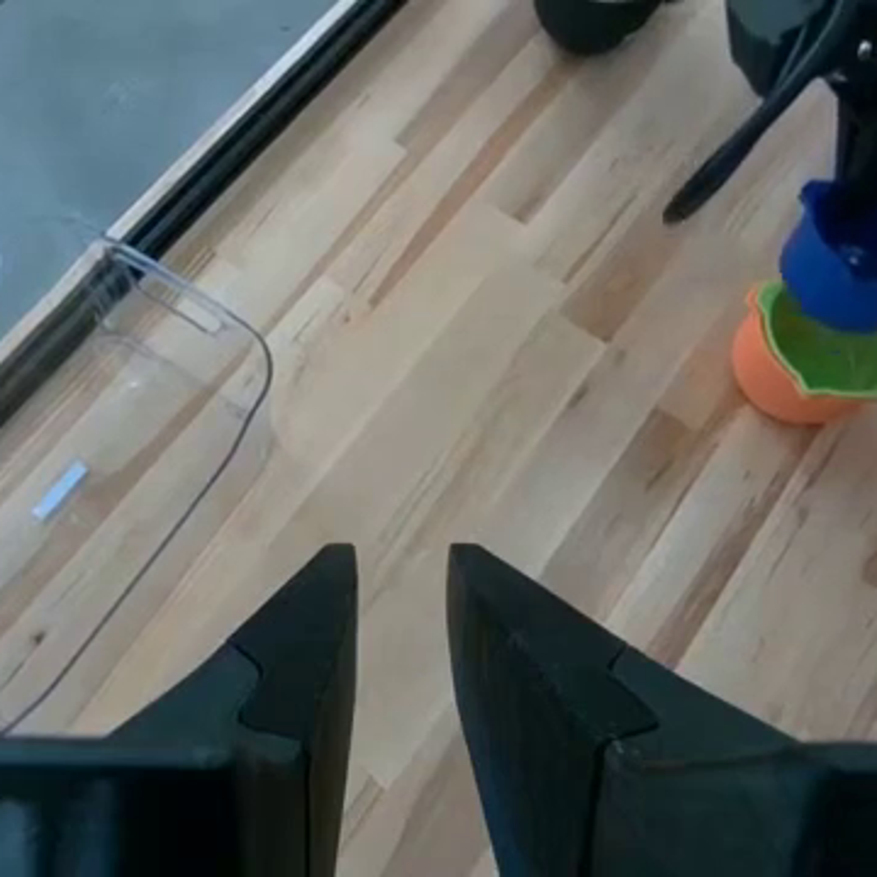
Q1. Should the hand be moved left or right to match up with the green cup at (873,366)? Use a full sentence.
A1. With respect to the fingers, the green cup at (873,366) is located on the right.

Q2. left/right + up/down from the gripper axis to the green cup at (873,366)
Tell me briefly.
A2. It's 27.7 cm right and 4.9 cm down.

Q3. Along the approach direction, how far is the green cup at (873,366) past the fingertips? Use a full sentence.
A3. The remaining forward travel before the fingers are even with the green cup at (873,366) is 31.6 cm.

